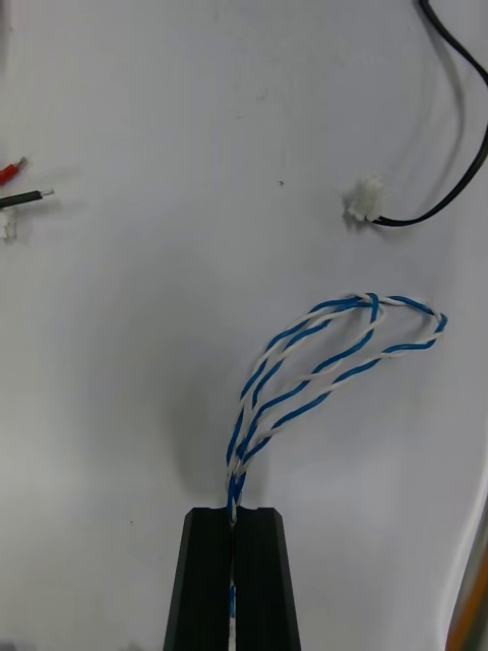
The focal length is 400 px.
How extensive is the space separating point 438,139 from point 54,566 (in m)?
0.156

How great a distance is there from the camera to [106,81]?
3.23 inches

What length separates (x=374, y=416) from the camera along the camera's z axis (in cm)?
10.5

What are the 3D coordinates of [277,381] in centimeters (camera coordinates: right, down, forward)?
(1.1, 1.4, 10.2)

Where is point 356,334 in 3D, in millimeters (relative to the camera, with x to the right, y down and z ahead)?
(30, 2, 98)

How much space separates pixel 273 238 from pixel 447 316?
46 millimetres

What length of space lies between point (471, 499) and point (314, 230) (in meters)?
0.089

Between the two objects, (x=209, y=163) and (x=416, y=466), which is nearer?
(x=209, y=163)

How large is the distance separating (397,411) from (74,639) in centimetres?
13.0

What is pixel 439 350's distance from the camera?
0.099 meters

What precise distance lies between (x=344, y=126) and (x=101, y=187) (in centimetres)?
5.4

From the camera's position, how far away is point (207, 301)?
0.096 meters

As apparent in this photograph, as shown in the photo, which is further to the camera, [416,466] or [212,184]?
[416,466]

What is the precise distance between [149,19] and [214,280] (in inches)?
2.12

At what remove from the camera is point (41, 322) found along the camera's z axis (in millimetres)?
99

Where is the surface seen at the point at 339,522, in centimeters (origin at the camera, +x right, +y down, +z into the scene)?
(3.0, 5.7, 11.6)

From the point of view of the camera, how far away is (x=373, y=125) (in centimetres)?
8.4

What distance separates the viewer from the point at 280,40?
0.079 m

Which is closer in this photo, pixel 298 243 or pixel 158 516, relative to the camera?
pixel 298 243

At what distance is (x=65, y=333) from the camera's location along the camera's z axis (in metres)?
0.099

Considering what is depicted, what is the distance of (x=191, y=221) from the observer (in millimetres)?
90
